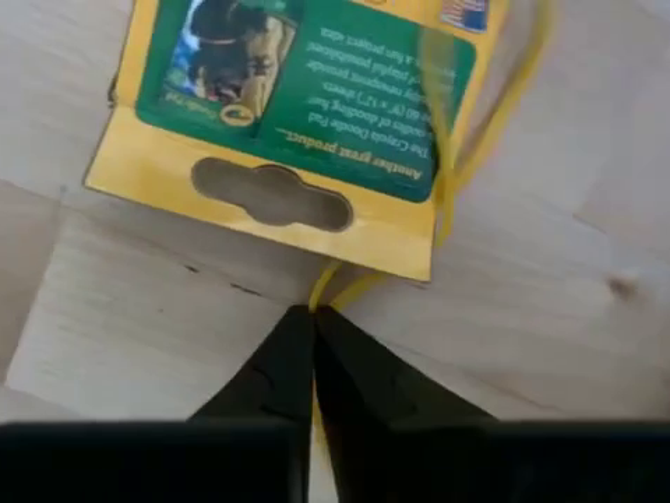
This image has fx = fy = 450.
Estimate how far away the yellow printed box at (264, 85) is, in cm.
8.6
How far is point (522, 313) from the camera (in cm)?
10.9
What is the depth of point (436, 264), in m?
0.10
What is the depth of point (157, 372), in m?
0.11
